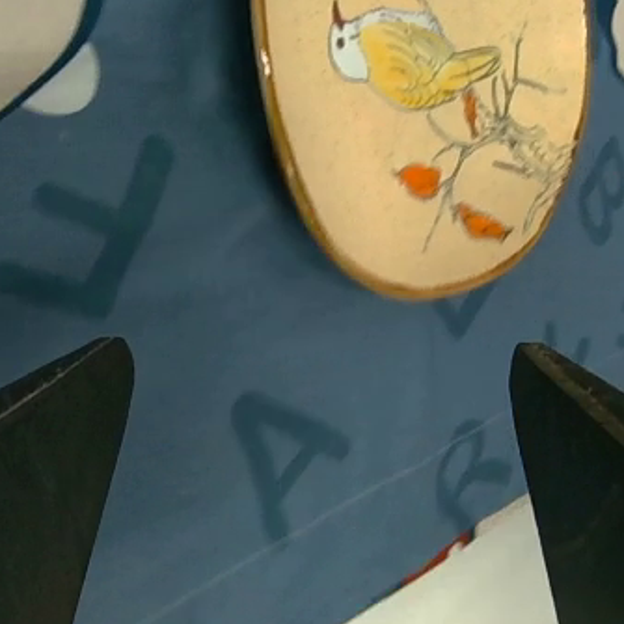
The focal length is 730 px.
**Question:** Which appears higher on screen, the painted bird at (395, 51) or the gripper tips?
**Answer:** The painted bird at (395, 51).

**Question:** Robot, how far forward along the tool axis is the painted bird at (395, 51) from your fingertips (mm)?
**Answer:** 155 mm.

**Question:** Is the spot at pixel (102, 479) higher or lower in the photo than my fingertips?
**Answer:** Lower.

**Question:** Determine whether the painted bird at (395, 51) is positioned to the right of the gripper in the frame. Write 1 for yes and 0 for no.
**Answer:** 1

